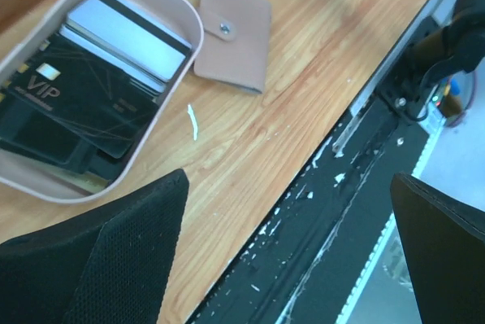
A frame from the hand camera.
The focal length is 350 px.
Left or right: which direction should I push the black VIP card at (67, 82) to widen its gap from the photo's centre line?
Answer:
Left
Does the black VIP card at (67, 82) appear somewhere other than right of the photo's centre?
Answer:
Yes
